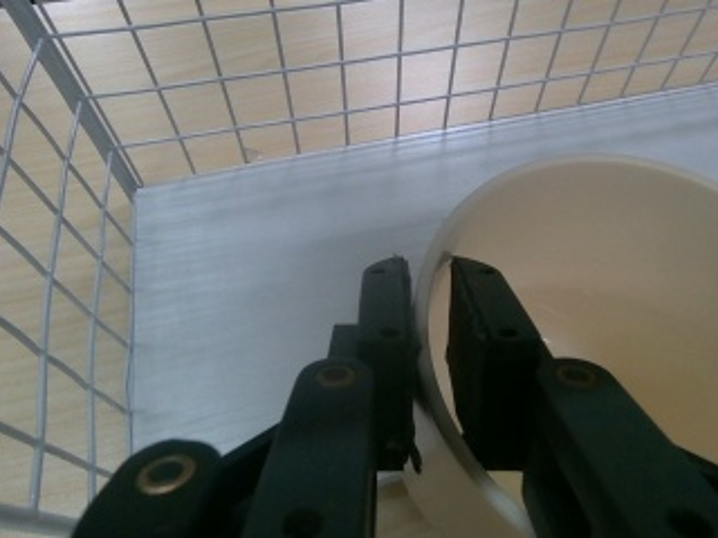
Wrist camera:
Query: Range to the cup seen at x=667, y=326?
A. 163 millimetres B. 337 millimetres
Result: A
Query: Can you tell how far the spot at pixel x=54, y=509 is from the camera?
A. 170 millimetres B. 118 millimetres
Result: A
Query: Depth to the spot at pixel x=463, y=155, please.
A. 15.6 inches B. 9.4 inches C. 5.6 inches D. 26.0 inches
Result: B
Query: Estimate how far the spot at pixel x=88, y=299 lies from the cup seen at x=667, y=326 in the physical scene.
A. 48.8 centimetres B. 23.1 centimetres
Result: B
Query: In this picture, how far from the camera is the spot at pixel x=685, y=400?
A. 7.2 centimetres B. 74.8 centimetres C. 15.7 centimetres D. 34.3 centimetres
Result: C
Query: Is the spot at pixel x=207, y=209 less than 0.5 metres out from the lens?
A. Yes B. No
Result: A
